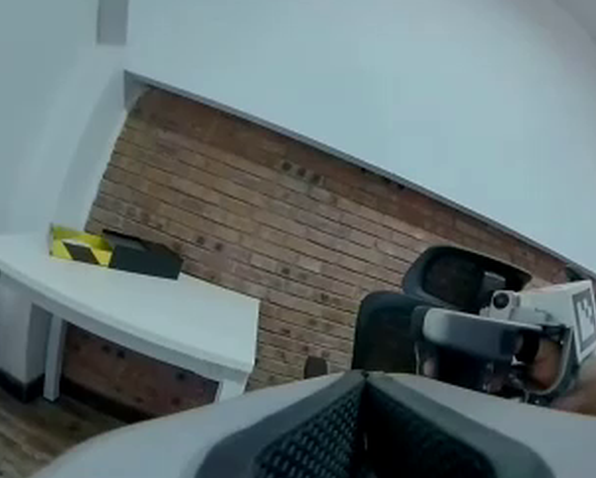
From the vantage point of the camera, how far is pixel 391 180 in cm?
129.4

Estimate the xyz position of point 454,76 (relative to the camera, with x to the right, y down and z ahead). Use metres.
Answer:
(0.718, -0.783, 1.165)

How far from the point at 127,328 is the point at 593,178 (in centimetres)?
229.3

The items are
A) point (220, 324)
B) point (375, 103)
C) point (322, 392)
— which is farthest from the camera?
point (375, 103)

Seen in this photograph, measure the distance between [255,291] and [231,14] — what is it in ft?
3.840

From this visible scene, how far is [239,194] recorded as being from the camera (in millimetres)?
1249

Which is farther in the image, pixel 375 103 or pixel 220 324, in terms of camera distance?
pixel 375 103

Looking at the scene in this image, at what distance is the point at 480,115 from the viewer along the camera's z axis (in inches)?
46.18

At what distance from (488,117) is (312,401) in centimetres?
155.2

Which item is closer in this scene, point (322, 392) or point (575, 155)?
point (322, 392)

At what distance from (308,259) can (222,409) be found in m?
1.185

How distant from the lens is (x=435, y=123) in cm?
115.6

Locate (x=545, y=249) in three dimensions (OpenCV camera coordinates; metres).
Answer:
(1.288, 0.071, 1.230)

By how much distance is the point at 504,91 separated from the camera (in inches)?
46.73

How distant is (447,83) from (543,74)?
2.496 feet

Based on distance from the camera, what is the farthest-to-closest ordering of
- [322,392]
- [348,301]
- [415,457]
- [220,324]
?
[348,301]
[220,324]
[322,392]
[415,457]

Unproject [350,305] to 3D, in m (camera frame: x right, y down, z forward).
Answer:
(0.223, 0.293, 1.279)

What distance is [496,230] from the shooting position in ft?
4.366

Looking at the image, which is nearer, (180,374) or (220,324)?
(220,324)

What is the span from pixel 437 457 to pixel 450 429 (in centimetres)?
1.1

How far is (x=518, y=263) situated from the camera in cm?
134.3

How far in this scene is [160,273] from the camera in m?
1.036

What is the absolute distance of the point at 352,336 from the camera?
4.190 ft
